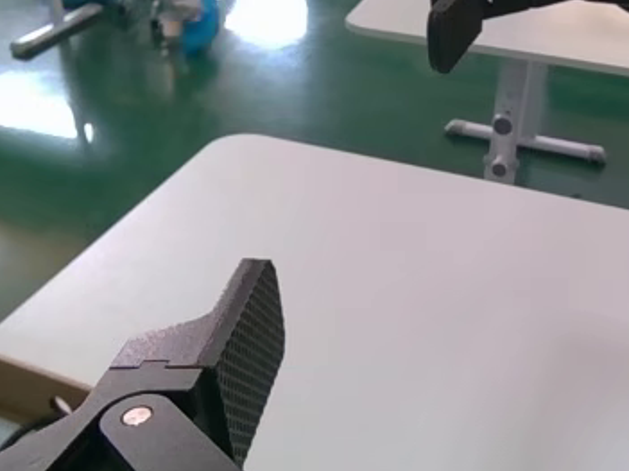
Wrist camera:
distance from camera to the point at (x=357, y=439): 588 mm
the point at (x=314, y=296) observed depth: 731 mm
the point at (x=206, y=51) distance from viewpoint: 3072 mm
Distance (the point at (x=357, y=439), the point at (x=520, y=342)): 175 mm
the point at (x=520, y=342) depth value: 663 mm
